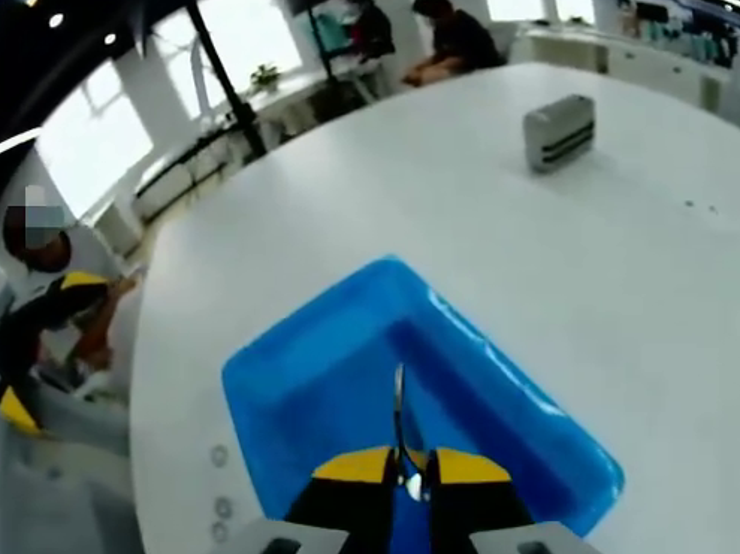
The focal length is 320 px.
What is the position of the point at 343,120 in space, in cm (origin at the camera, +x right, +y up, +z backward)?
(-6.9, 35.5, -65.4)

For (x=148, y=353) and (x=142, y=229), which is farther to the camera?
(x=142, y=229)

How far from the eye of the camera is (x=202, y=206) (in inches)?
22.27

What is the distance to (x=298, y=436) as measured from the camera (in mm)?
175

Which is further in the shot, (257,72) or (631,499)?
(257,72)

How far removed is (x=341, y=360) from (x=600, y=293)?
183 mm

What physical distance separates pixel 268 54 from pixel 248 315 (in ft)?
13.206

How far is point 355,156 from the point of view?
0.460 m

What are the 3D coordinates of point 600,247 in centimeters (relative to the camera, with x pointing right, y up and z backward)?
(17.9, 2.6, -20.0)

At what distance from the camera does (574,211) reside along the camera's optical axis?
236mm

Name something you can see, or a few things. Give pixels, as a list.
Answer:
- tweezers (398,426)

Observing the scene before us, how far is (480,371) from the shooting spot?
5.30 inches

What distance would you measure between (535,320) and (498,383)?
0.260ft

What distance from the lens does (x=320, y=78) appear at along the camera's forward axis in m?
1.749

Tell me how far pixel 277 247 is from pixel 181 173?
3.884m

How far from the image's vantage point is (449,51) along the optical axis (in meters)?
1.517

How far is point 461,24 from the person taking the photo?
4.456 feet

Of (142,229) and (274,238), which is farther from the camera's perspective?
(142,229)
